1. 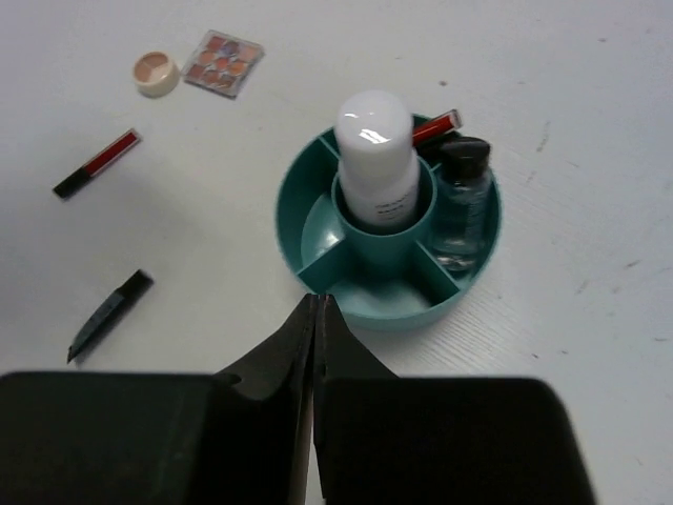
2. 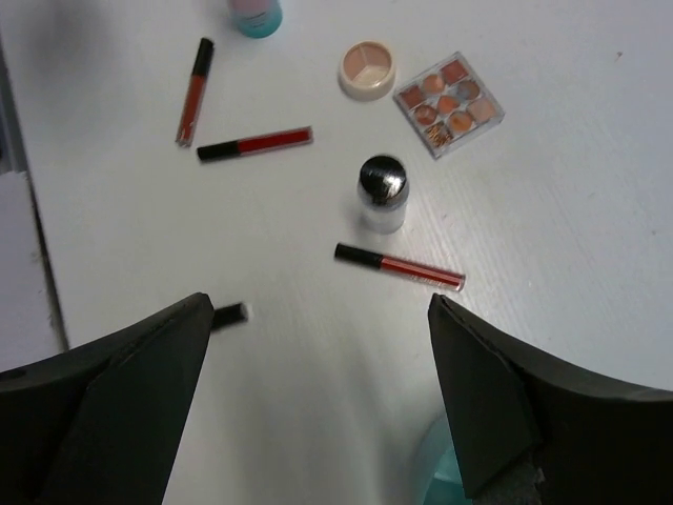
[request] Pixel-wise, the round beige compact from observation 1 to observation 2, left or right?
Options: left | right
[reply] right
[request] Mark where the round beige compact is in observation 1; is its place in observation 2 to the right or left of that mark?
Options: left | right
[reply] right
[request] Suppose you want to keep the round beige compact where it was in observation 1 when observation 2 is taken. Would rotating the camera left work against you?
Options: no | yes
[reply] yes
